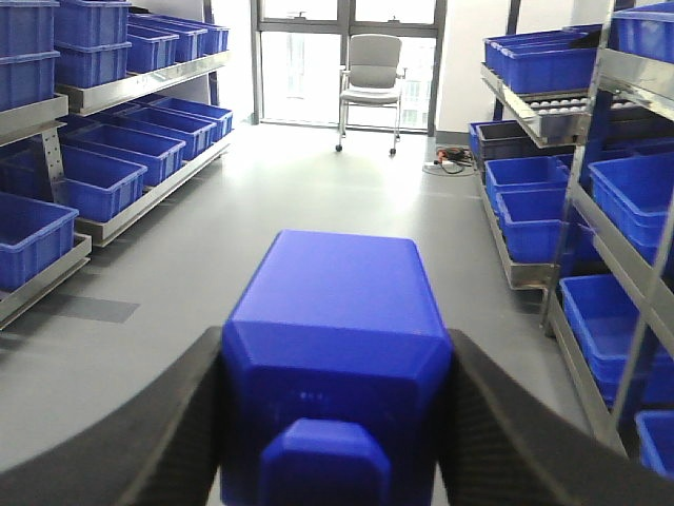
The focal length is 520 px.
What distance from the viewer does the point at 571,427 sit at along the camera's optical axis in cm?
8.3

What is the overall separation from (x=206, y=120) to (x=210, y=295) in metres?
1.61

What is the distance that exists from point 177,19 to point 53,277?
84.69 inches

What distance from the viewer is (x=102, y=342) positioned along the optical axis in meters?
1.78

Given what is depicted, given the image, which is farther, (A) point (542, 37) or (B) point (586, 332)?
(A) point (542, 37)

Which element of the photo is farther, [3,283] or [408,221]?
[408,221]

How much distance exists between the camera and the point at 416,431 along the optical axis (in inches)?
3.86

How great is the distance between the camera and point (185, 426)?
0.08m

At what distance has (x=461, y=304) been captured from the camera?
208.6cm

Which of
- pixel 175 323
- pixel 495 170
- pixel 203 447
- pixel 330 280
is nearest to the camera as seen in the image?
pixel 203 447

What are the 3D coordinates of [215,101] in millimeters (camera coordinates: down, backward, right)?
(-992, -3846, -902)

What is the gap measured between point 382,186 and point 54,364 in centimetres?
226.3

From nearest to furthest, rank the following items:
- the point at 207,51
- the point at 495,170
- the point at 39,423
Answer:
the point at 39,423 → the point at 495,170 → the point at 207,51

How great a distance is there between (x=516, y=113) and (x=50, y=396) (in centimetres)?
189.5

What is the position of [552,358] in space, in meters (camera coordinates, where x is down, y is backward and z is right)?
(0.412, -1.769, 0.720)

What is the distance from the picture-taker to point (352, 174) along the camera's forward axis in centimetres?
365.4

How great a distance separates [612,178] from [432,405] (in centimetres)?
155.2

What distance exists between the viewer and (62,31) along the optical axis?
1.88 meters

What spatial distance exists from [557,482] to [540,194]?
7.453 ft

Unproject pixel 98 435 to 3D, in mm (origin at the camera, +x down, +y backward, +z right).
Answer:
(28, -74, -34)

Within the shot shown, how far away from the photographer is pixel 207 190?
322.6cm

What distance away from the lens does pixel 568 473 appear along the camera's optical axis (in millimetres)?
66

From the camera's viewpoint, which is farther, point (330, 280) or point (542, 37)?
point (542, 37)
